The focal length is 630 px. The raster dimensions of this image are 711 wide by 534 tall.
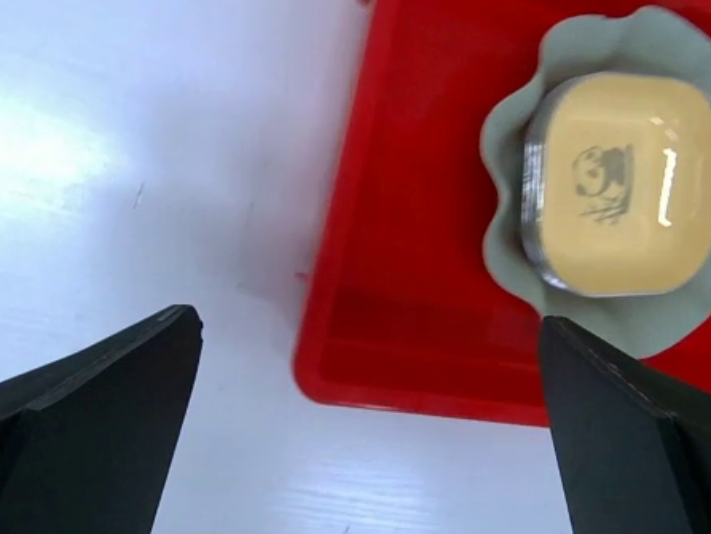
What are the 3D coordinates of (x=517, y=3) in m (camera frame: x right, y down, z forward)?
(0.111, -0.180, 0.418)

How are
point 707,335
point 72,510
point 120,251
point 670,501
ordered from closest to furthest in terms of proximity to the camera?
point 670,501, point 72,510, point 120,251, point 707,335

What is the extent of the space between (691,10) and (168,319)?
0.395m

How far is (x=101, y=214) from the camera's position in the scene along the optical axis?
0.364m

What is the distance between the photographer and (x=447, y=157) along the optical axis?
0.423m

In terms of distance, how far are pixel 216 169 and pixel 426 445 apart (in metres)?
0.240

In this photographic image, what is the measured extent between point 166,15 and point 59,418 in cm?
32.1

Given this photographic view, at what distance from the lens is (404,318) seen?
429 millimetres

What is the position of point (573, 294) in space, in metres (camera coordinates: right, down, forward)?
(0.147, 0.018, 0.415)

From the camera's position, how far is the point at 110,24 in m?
0.351

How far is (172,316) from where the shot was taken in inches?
5.51

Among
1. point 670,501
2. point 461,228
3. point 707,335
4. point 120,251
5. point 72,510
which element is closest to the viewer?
point 670,501

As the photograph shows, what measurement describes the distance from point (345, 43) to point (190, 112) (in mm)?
105

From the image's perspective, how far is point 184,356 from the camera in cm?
14.5

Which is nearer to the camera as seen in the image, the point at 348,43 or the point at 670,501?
the point at 670,501

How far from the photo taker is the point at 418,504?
0.454m

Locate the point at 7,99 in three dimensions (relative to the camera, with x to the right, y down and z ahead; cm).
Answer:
(-18.6, -9.0, 34.2)

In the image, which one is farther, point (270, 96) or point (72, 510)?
point (270, 96)

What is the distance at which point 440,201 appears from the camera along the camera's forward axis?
426 mm

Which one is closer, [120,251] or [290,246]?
[120,251]

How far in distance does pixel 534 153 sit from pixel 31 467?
0.343m

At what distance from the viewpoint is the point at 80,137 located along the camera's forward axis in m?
0.355

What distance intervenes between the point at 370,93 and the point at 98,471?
0.255 m
